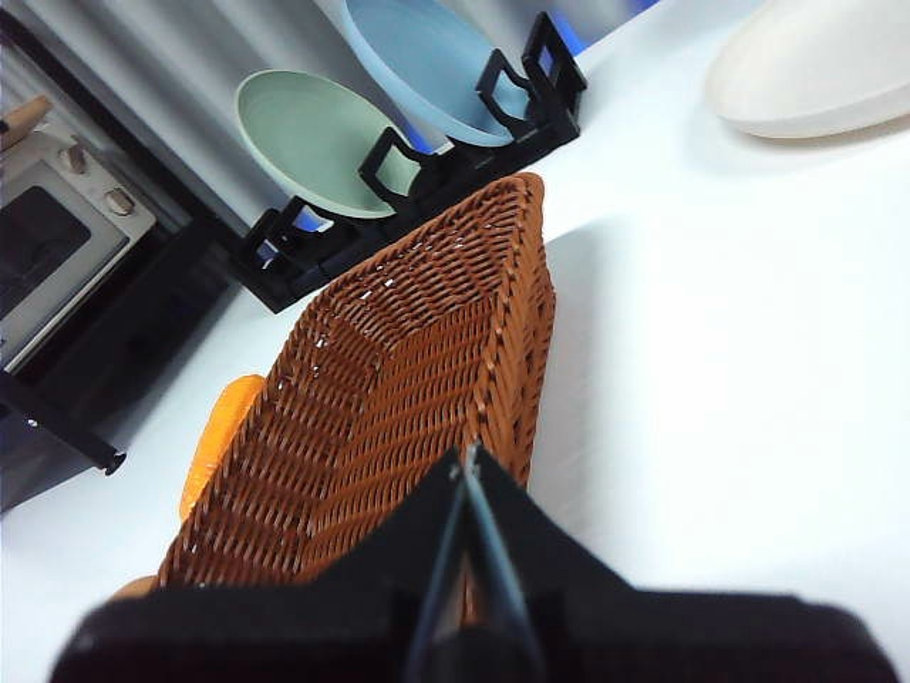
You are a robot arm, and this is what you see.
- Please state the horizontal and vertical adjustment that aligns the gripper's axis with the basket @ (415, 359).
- 0.033 m to the left and 0.091 m down
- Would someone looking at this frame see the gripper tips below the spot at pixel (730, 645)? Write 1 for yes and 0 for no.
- 0
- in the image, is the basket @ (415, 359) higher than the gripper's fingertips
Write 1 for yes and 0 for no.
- 1
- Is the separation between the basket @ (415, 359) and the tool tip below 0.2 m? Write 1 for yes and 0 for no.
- 0
